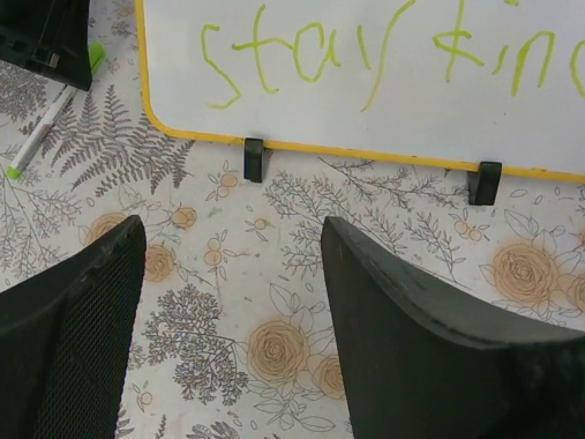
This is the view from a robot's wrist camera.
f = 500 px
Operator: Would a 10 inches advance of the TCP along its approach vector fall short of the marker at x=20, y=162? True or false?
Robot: False
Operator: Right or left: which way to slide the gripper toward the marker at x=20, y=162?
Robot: Relative to the end effector, the marker at x=20, y=162 falls on the left.
